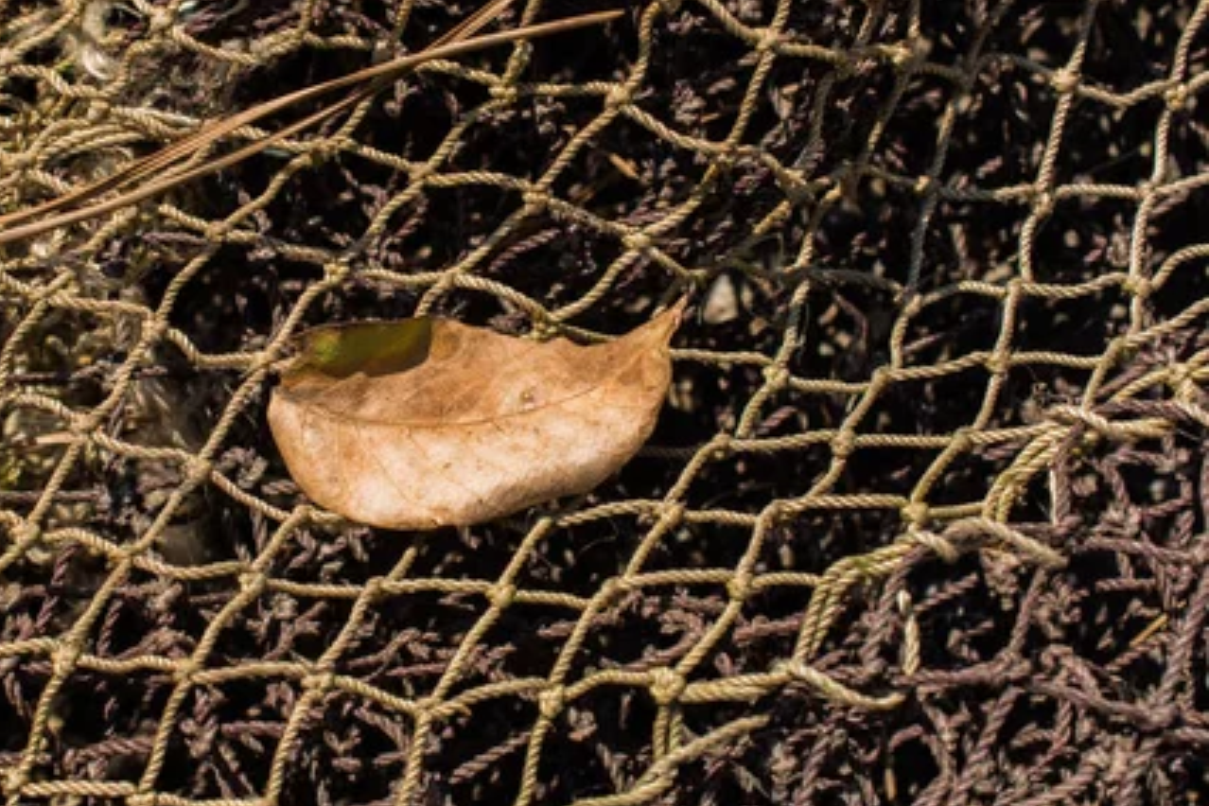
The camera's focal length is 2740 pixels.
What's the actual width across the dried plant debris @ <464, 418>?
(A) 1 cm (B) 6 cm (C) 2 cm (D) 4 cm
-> D
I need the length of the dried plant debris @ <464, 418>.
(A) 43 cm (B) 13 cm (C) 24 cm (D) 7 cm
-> D
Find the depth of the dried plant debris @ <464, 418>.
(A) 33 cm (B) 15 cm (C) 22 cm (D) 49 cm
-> D
